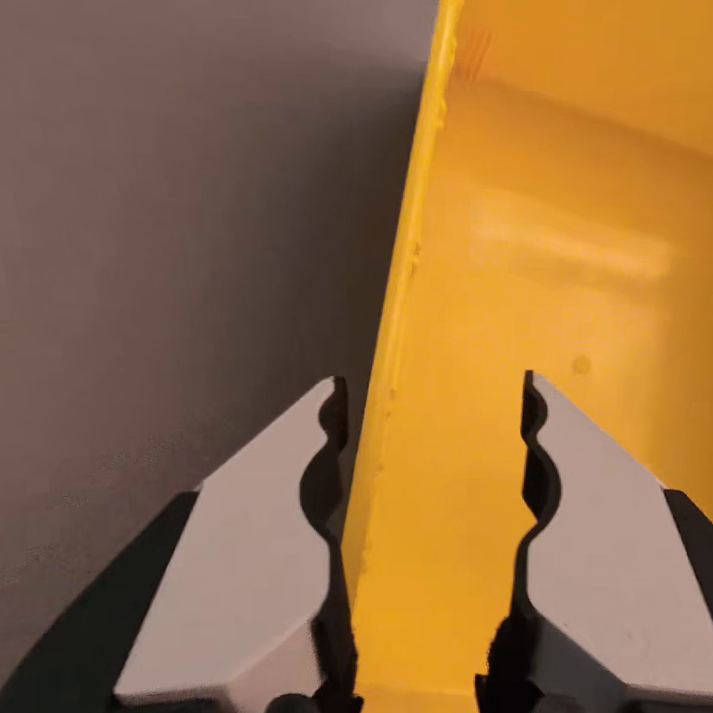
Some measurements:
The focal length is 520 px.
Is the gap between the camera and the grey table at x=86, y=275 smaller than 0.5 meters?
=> Yes.
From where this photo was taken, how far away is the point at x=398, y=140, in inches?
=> Around 10.2 inches.
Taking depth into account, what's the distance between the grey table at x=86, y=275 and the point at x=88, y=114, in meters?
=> Around 0.067 meters.
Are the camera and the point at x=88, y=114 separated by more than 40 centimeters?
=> No.
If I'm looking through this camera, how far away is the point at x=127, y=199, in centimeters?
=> Around 24.0 centimeters.
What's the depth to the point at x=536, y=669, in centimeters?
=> Around 6.4 centimeters.
